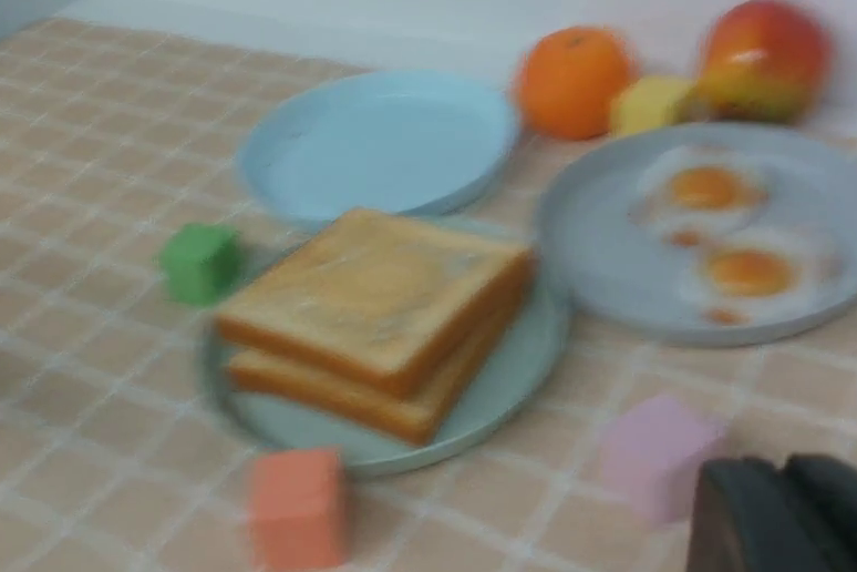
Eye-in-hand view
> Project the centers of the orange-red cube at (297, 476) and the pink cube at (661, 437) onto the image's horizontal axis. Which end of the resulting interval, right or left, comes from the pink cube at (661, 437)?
Right.
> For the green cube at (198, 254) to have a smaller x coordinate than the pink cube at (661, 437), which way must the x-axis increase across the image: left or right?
Right.
